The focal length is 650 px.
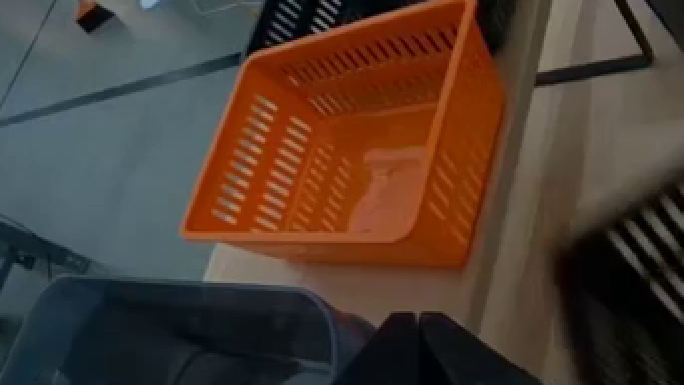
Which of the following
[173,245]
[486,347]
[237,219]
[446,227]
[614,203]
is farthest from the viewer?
[173,245]

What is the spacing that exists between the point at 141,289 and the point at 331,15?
0.686 feet

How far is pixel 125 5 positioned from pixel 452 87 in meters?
4.179

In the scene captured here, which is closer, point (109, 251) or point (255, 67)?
point (255, 67)

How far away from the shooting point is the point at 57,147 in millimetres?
3689

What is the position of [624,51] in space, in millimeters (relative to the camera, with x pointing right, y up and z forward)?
(201, 100, 459)

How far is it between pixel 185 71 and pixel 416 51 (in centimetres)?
294.5

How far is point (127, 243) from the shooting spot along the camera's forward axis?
2686mm

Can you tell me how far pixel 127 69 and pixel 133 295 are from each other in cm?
353.7

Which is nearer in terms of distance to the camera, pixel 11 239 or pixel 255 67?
pixel 255 67

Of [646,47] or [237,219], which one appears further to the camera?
[646,47]

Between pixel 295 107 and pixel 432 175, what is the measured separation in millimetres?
137

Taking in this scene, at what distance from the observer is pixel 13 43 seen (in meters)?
4.927

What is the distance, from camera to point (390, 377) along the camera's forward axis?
7.7 cm

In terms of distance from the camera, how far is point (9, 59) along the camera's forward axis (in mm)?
4849

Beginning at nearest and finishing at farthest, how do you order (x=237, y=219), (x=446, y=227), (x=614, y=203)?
(x=446, y=227)
(x=237, y=219)
(x=614, y=203)

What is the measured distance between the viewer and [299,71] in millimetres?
347

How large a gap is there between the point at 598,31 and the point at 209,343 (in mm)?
360

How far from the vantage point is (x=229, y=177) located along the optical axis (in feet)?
1.154

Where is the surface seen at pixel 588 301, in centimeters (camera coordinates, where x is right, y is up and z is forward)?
(15.0, -6.7, 38.6)

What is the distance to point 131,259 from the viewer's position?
2598 millimetres

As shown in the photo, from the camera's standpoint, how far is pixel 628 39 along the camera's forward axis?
46.1cm

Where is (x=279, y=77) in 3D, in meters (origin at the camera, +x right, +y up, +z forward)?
(-0.033, 0.062, 0.357)
